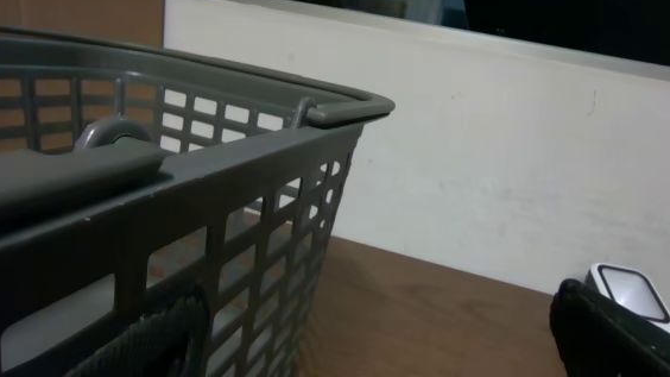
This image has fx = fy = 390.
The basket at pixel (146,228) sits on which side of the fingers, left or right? left
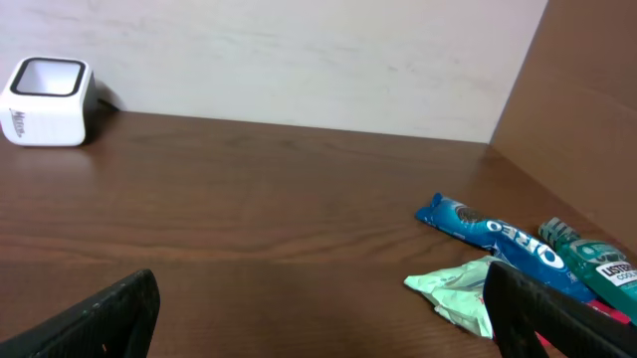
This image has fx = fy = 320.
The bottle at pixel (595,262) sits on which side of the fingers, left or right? right
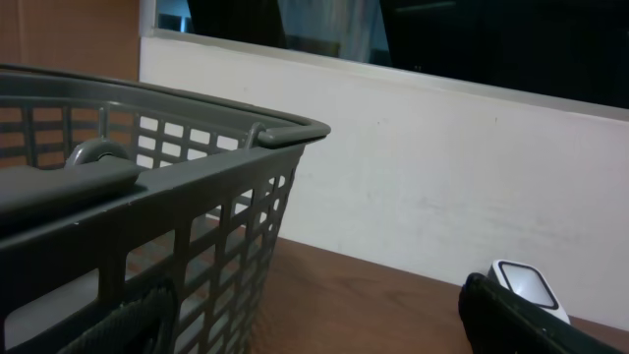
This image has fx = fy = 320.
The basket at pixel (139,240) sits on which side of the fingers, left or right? left
